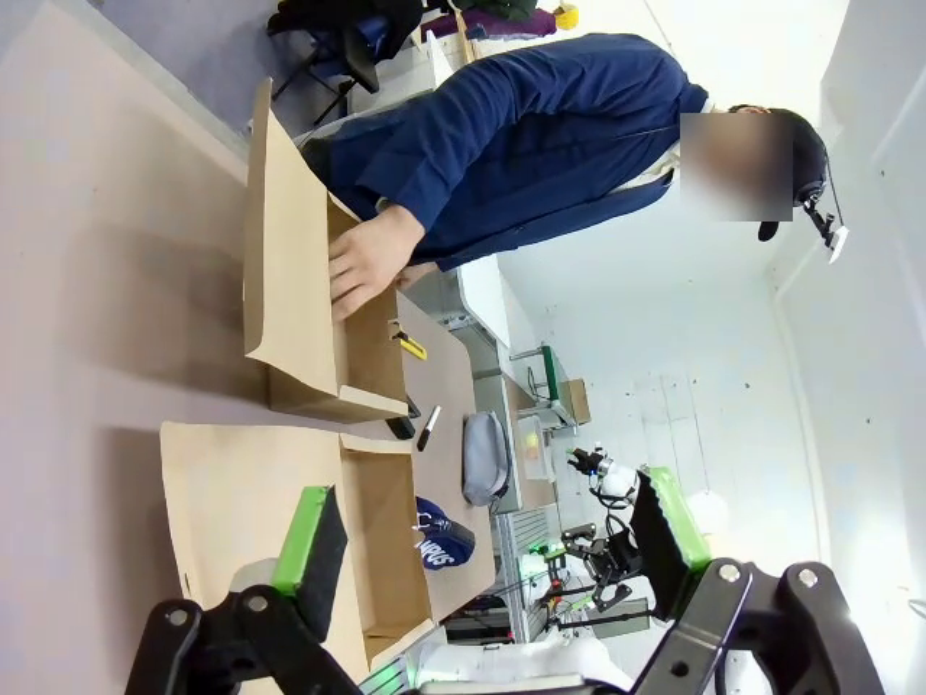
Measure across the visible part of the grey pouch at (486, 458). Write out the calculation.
Physical size ≈ 20.8 cm
Edge pixels: (486, 413), (486, 504)
Apparent size = 504 - 413 = 91 px
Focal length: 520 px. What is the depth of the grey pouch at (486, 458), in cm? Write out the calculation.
Depth = focal length * physical size / apparent size = 520 * 20.8 / 91 = 118.9 cm
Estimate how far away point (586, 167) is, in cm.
80.8
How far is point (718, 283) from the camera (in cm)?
374.4
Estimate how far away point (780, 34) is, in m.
2.010
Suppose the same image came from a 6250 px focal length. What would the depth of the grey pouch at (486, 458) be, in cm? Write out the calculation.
Depth = focal length * physical size / apparent size = 6250 * 20.8 / 91 = 1428.6 cm
